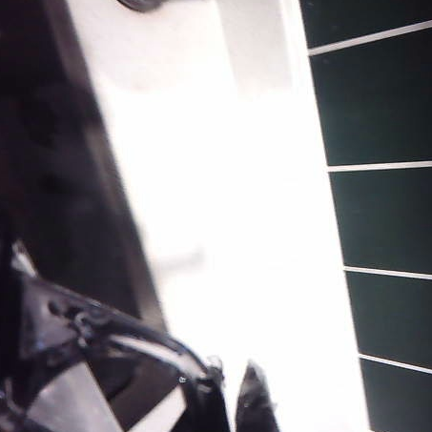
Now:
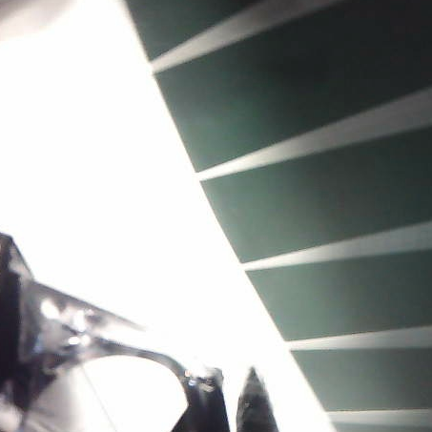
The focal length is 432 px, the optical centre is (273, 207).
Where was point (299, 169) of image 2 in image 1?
out of view
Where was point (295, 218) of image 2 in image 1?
[419, 234]
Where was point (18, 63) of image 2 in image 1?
[191, 20]
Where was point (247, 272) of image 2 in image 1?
[347, 273]
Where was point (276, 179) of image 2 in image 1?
[412, 191]
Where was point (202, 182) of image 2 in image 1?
[330, 175]
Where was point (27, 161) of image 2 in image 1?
[180, 118]
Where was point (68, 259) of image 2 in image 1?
[193, 221]
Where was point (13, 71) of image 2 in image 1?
[186, 27]
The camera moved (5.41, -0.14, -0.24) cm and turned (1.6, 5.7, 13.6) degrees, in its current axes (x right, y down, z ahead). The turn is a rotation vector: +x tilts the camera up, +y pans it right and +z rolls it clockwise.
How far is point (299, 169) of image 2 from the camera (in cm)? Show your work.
Match in image 1: out of view, so can't triangulate
Depth by eye ~ 27.3 cm
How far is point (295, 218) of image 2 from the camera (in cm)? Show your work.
Match in image 1: (419, 234)
Lens distortion: small
Without the rotation = (419, 234) rotated by (-1.6, -5.7, -13.6) degrees = (377, 216)
Disparity in x = 377 - 295 = 82 px
Pixels from centre = 377 - 273 = 104 px
Depth = (focal length * move right - pixels from centre * move ahead) / disparity = (432 * 5.41 - 104 * (-0.24)) / 82 = (2337.12 - (-24.96)) / 82 = 2362.08 / 82 = 28.8 cm
